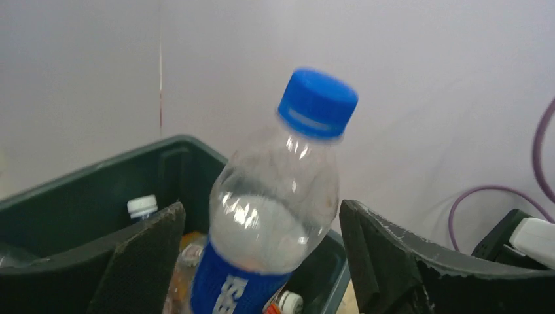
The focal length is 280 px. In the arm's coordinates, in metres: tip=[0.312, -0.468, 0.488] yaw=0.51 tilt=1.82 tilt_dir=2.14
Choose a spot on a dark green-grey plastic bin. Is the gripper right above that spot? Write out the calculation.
Dark green-grey plastic bin: at (91, 180)
Going straight down, the gripper lands at: (266, 205)
Offset right in the picture: about -0.170 m
Offset up in the picture: about 0.124 m
Picture right, in the arm's axes = (cos(yaw), sin(yaw)) = (cos(0.51), sin(0.51)) = (0.873, 0.488)
Picture up, in the arm's axes = (-sin(yaw), cos(yaw)) = (-0.488, 0.873)
Move = offset right * picture right + offset up * picture up = -0.170 * (0.873, 0.488) + 0.124 * (-0.488, 0.873) = (-0.209, 0.025) m
Goal = tip + move = (0.312, -0.468) + (-0.209, 0.025) = (0.103, -0.443) m
Distance to move = sqrt((-0.209)^2 + 0.025^2) = 0.210 m
Lined up (within 0.02 m)? 0.210 >= 0.02, so no
